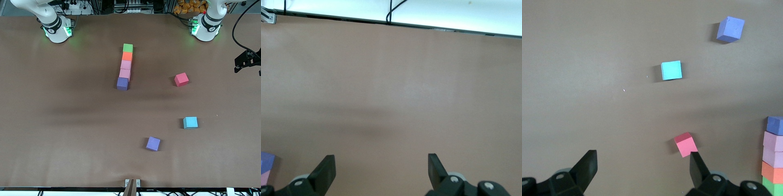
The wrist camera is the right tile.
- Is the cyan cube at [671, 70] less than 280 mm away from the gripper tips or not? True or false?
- false
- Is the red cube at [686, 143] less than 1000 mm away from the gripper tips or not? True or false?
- true
